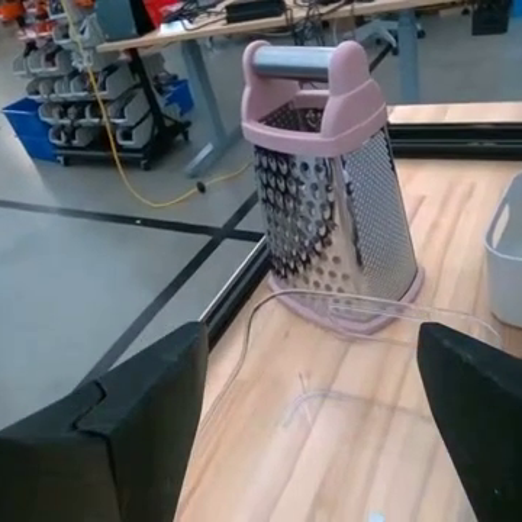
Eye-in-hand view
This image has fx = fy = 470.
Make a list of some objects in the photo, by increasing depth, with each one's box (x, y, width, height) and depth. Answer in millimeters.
- clear plastic bag: [177, 290, 323, 232], 380 mm
- wooden workbench: [97, 0, 363, 52], 2047 mm
- blue plastic bin: [165, 80, 29, 36], 3210 mm
- blue plastic bin: [3, 97, 54, 64], 3270 mm

